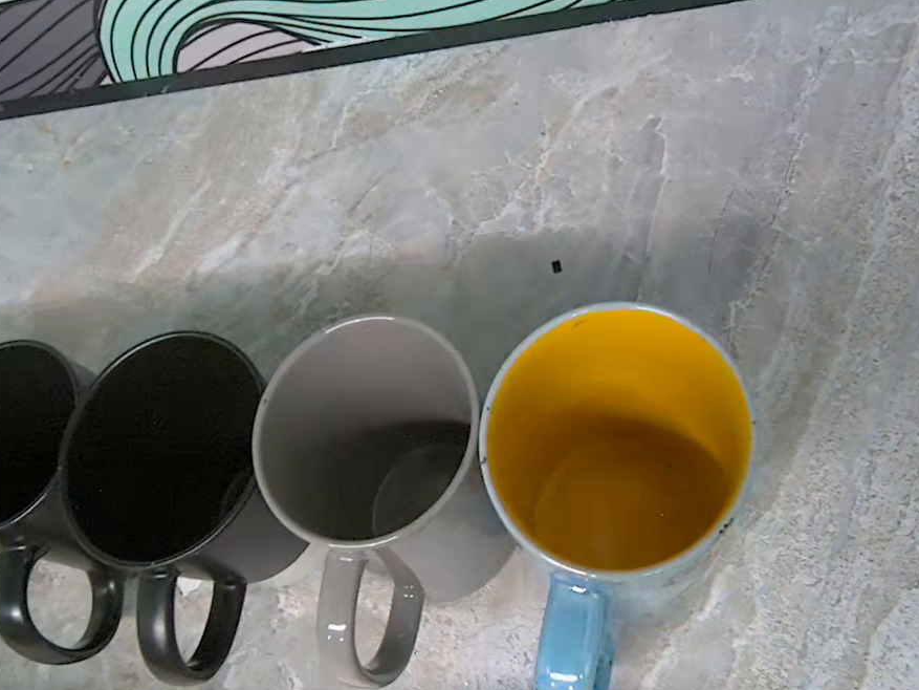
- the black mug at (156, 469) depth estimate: 31.6 centimetres.
